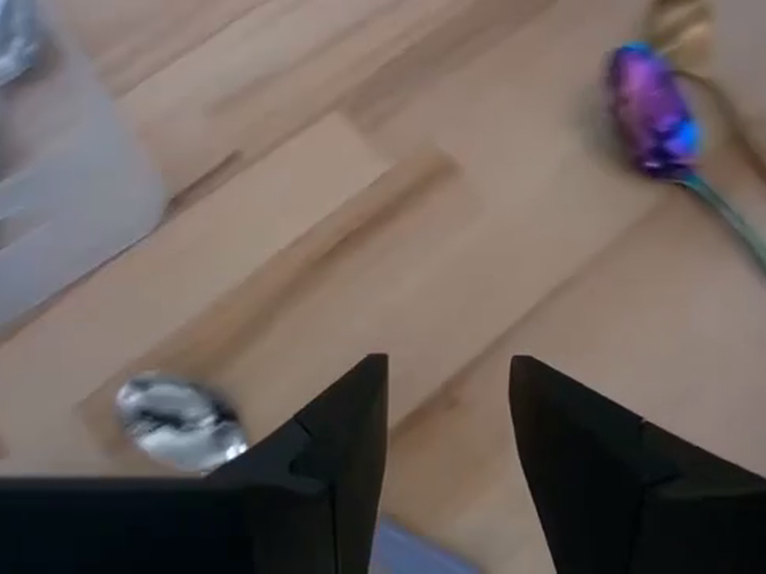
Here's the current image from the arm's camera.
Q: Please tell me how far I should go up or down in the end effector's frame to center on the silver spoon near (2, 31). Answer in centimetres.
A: 8.8 cm up.
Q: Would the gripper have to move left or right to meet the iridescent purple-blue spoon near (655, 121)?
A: Right.
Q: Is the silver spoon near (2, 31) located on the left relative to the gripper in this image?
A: Yes.
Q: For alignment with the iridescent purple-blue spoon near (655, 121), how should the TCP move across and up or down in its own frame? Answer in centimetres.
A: 10.0 cm right; 4.8 cm up.
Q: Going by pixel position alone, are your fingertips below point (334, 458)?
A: No.
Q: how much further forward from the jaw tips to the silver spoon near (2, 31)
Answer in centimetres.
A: 16.2 cm.
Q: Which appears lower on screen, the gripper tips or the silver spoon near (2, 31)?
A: The gripper tips.
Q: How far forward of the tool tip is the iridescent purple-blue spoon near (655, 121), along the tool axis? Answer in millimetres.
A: 147 mm.
